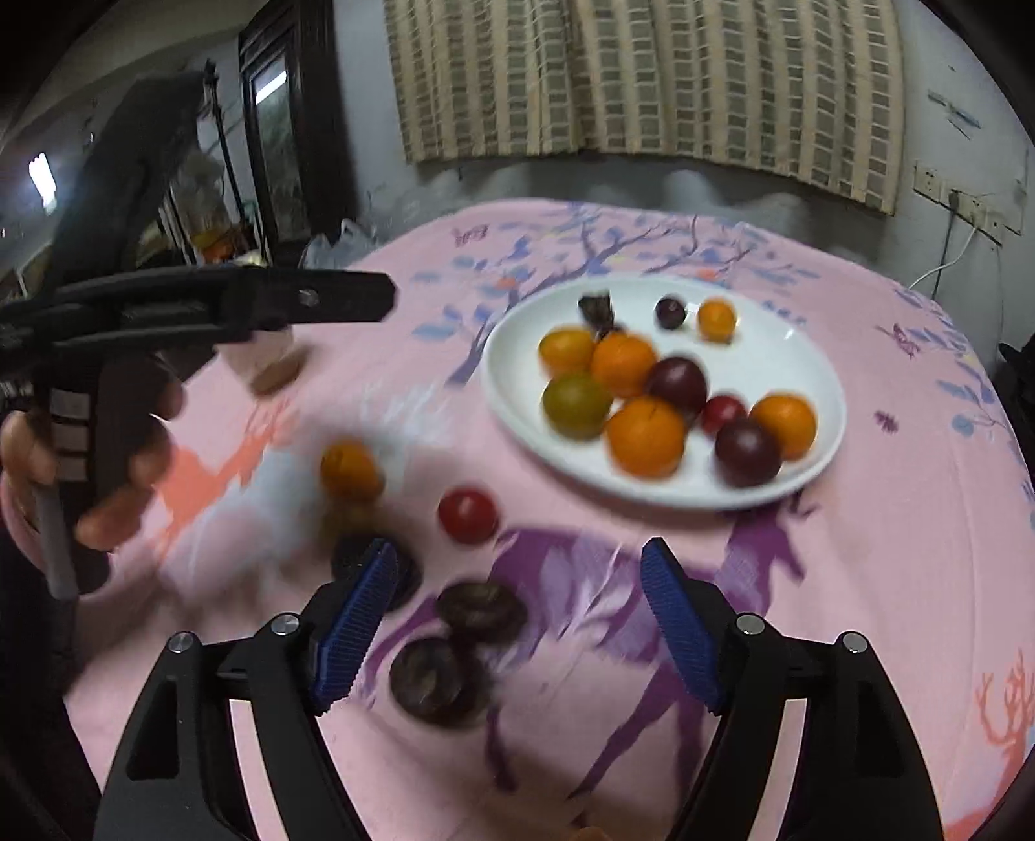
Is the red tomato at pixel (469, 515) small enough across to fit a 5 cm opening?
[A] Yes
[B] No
A
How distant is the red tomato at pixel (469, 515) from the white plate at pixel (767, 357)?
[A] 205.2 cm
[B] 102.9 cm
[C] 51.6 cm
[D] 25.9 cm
D
